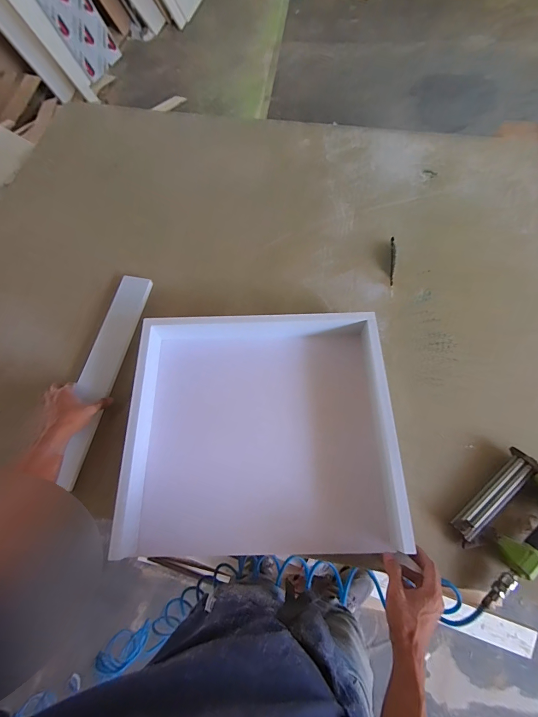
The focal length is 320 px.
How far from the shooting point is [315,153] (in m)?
0.960

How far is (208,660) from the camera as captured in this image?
32.1cm

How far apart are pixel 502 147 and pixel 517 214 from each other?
24.1 centimetres

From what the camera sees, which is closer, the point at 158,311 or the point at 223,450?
the point at 223,450

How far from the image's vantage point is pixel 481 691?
41.47 inches

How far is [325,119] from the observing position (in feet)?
7.190

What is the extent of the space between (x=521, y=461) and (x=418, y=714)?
1.430 ft

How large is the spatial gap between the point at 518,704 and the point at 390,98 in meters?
3.066

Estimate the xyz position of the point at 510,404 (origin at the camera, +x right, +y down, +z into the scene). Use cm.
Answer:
(51.0, 9.8, 67.3)

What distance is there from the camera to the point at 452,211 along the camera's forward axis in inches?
34.70

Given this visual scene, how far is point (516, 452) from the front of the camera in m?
0.612

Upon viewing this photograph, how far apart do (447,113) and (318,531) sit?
2.646 metres

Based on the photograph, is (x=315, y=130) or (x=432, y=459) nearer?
(x=432, y=459)

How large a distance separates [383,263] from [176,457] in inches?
26.36

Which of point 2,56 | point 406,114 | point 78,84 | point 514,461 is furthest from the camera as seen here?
point 406,114

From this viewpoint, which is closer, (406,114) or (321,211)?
(321,211)

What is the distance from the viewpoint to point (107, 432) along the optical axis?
0.683 m

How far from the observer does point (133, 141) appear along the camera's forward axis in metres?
1.009

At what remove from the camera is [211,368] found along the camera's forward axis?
0.675 meters

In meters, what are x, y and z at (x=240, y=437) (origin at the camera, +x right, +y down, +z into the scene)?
(-0.059, 0.167, 0.669)

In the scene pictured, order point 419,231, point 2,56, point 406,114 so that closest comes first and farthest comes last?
1. point 419,231
2. point 2,56
3. point 406,114

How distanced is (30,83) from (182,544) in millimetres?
2466

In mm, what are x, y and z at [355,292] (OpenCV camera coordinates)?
(214, -165, 788)
